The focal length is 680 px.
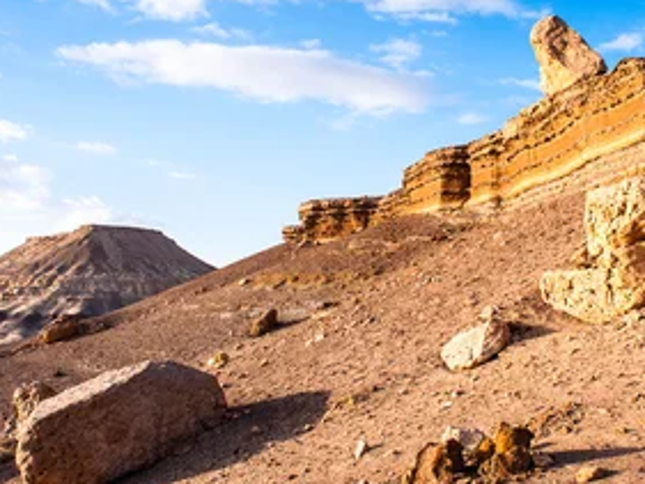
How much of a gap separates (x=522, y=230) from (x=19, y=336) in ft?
138

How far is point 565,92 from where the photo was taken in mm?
22722

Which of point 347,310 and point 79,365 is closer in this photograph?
point 347,310

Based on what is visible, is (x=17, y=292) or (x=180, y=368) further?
(x=17, y=292)

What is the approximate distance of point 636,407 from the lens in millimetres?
6884

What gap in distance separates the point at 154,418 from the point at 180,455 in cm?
71

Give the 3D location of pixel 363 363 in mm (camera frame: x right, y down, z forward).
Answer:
(868, 2318, 13296)

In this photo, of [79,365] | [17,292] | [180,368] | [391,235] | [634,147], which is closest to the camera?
[180,368]

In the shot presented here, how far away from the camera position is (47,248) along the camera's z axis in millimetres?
71545

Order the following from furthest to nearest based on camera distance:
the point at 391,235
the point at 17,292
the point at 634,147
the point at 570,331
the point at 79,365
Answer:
the point at 17,292 → the point at 391,235 → the point at 79,365 → the point at 634,147 → the point at 570,331

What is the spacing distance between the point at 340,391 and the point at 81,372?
38.2 feet

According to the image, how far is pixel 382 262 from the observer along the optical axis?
25.1 meters

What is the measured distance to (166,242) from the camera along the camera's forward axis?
81138 mm

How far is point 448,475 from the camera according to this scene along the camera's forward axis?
6.37 m

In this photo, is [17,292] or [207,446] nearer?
[207,446]

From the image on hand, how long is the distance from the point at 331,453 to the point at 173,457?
3301mm

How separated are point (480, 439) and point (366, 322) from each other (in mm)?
9405

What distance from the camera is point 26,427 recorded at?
34.1ft

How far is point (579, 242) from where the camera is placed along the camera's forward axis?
50.1 feet

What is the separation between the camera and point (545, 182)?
23.2m

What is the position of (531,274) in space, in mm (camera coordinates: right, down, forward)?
(4525, 706, 14159)

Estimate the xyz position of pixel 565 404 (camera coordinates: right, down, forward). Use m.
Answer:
(2.84, 1.90, 7.65)

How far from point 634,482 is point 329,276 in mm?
20926
